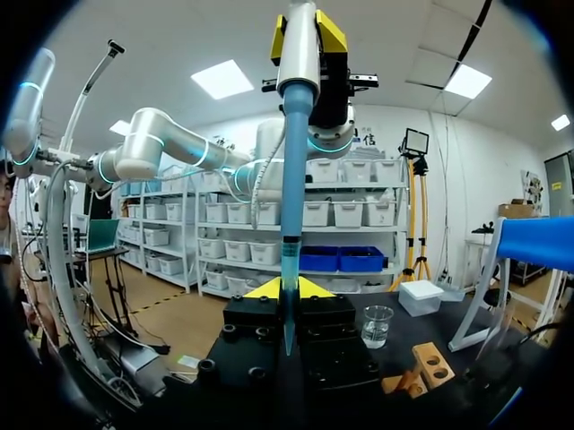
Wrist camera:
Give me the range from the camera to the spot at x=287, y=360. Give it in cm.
about 27.7 cm
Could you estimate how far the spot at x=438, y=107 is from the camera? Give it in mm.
about 1816 mm
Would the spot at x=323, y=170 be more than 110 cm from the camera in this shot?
yep
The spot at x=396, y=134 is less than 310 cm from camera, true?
yep
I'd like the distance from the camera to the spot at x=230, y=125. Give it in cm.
about 273.2 cm
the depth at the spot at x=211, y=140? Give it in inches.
about 110.4 in
